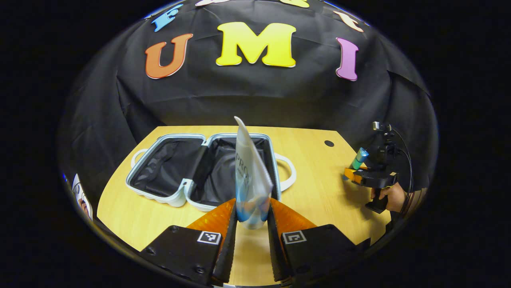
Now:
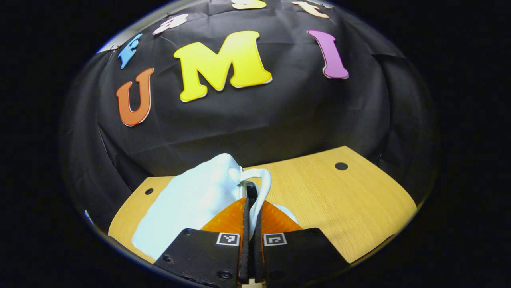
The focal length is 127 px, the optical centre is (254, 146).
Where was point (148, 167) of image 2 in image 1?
[161, 116]
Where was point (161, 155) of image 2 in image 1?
[181, 106]
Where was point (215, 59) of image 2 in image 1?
[254, 39]
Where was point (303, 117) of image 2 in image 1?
[309, 99]
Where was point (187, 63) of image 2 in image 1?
[229, 37]
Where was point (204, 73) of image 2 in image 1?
[242, 47]
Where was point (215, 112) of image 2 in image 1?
[243, 79]
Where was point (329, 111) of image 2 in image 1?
[330, 100]
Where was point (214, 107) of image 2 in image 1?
[243, 74]
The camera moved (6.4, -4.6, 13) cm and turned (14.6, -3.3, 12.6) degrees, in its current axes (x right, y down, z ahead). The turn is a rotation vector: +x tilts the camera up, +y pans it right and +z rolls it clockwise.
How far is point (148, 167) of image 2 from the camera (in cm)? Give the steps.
In image 1: (161, 116)
Lens distortion: too large to triangulate
Depth by eye ≈ 50.7 cm
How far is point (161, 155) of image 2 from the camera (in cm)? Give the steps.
In image 1: (181, 106)
Lens distortion: too large to triangulate
Depth by eye ≈ 48.0 cm
